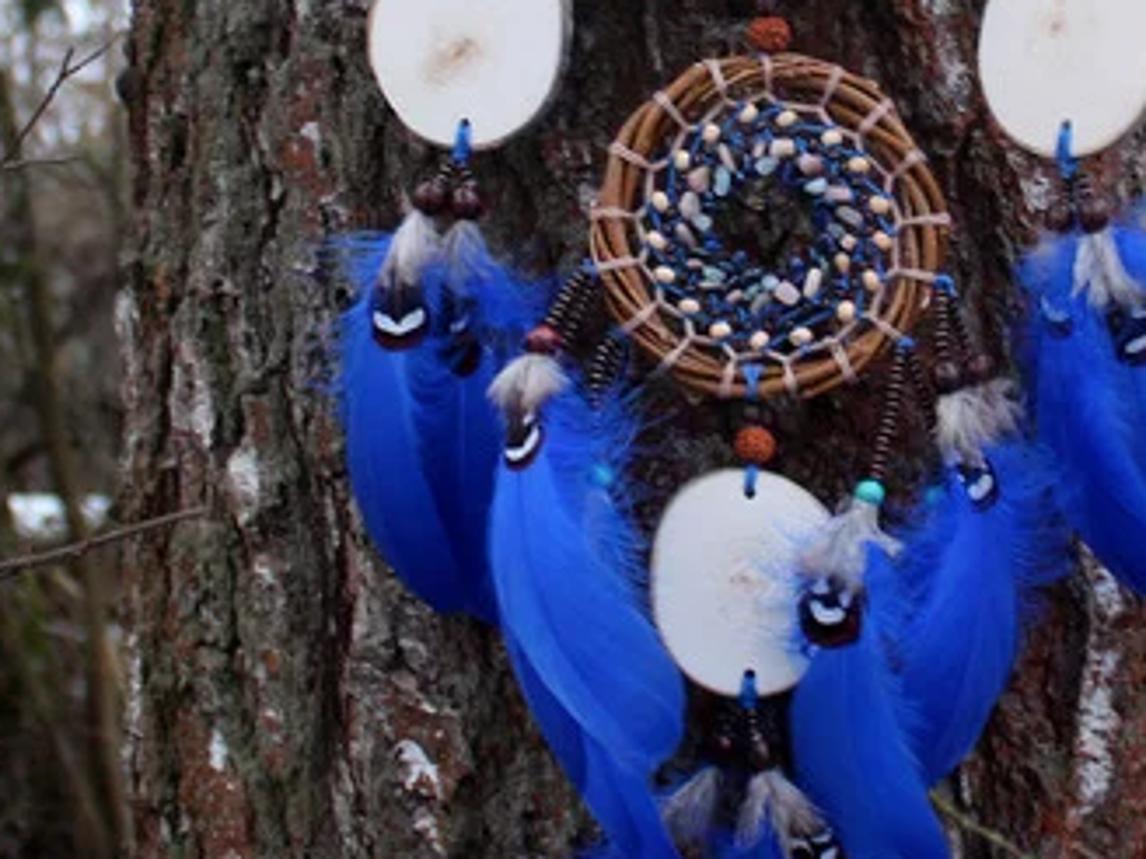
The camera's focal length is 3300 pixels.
Physically, the brown bead string near x=892, y=420 is about 4.4 centimetres in length.
The width of the blue feather near x=581, y=591 is 3.8 centimetres.
From the image, the width of the brown bead string near x=892, y=420 is estimated at 0.8 centimetres.
From the lens, the wooden slice near x=1077, y=40 is about 90.3 centimetres away.
Looking through the camera, the blue feather near x=581, y=591 is about 88.9 centimetres away.
